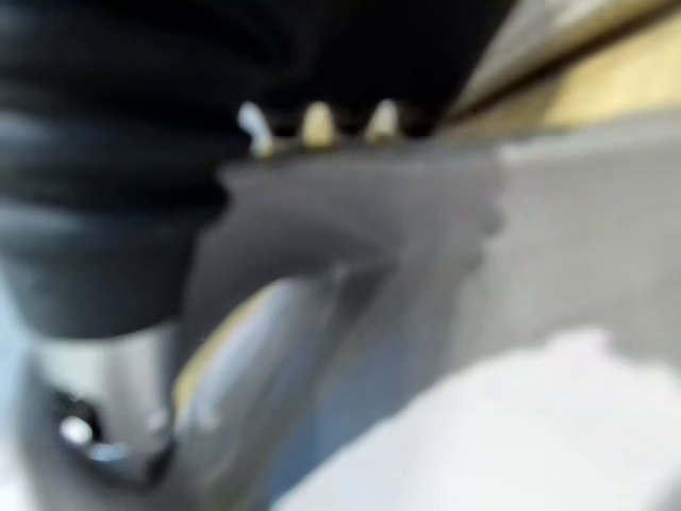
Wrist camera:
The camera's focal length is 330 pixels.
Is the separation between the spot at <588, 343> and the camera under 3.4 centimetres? Nope
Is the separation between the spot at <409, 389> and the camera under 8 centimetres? Nope
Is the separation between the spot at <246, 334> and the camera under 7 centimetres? Nope
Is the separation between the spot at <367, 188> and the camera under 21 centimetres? Yep
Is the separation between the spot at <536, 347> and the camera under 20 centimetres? Yep
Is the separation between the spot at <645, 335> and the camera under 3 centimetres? Nope
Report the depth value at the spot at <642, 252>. 8.5 centimetres
